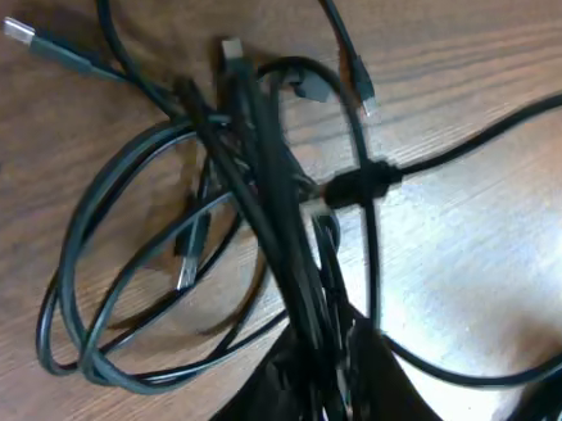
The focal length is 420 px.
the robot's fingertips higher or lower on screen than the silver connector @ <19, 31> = lower
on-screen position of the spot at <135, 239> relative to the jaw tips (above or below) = above
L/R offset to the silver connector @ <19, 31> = 97 millimetres to the left
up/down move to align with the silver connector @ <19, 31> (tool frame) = 61 millimetres up
